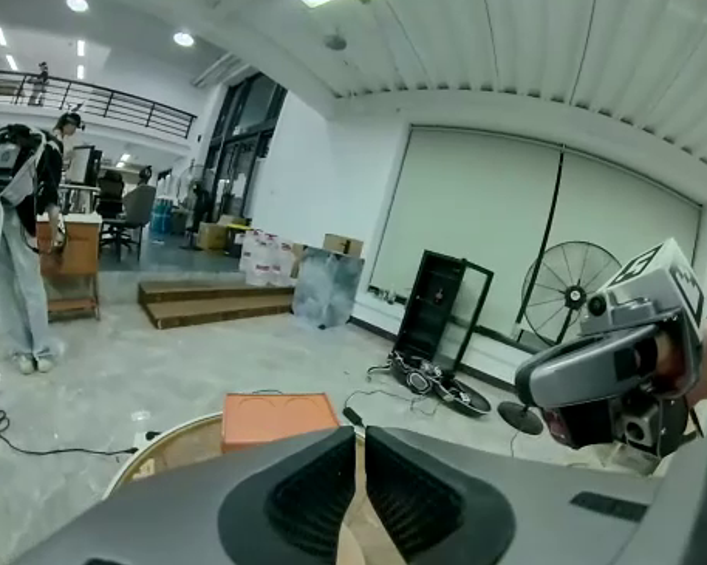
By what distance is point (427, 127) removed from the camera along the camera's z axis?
2564 mm

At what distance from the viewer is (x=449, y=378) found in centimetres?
159.8

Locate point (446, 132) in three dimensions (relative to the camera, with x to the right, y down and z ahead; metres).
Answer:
(1.070, -1.793, 2.453)

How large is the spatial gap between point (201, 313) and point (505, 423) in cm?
260.2

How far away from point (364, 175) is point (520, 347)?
8.683 ft

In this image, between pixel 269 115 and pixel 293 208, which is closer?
pixel 293 208

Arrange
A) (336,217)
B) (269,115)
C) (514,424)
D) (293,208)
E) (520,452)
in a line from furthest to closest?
(269,115), (293,208), (336,217), (514,424), (520,452)

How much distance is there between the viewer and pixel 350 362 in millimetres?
1845

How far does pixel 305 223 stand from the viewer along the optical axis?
3.30m

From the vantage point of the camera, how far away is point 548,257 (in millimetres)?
1426

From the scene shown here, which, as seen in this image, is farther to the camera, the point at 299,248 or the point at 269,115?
the point at 269,115

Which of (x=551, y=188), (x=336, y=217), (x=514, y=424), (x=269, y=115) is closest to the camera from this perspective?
(x=514, y=424)

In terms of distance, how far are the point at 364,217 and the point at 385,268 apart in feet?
2.22

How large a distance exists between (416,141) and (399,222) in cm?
104.1

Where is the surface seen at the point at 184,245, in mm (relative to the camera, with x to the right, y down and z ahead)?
(-3093, -746, 3820)

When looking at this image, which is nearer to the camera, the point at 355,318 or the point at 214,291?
the point at 214,291

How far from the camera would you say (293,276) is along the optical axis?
126.37 inches

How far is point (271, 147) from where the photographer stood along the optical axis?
3724 millimetres

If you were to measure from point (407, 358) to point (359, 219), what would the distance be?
1789 mm

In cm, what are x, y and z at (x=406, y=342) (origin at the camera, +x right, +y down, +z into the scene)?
(51.4, 58.4, 219.3)

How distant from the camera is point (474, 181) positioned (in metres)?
2.31

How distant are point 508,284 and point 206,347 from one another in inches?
108.15

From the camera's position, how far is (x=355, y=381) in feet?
5.18
